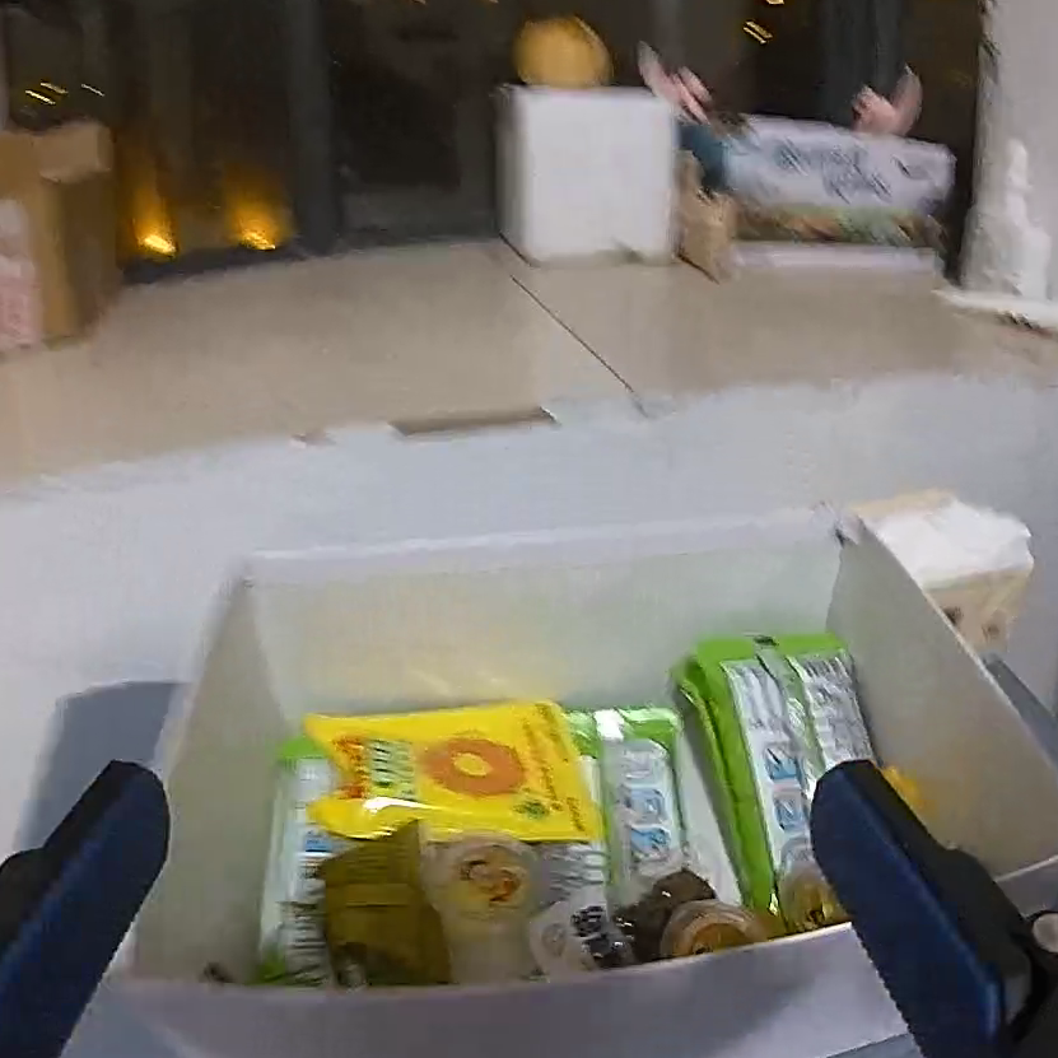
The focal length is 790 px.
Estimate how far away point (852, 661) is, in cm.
34.5
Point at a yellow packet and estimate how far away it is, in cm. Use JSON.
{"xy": [492, 764], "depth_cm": 34.1}
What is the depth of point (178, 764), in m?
0.24
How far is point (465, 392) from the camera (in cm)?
47.1
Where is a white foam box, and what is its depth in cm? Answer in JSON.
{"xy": [562, 615], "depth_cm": 35.8}
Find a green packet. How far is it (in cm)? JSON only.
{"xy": [774, 707], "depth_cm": 32.7}
